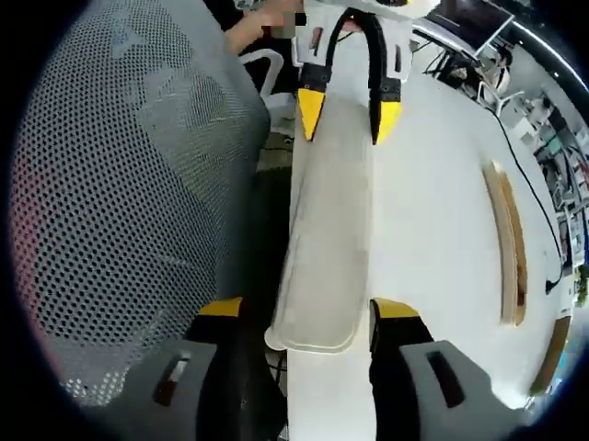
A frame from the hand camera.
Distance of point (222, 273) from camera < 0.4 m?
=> yes
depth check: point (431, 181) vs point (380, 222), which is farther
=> The more distant is point (431, 181).
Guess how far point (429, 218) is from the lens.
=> I'd estimate 0.151 m.
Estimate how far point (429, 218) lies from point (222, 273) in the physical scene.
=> Approximately 0.195 m.
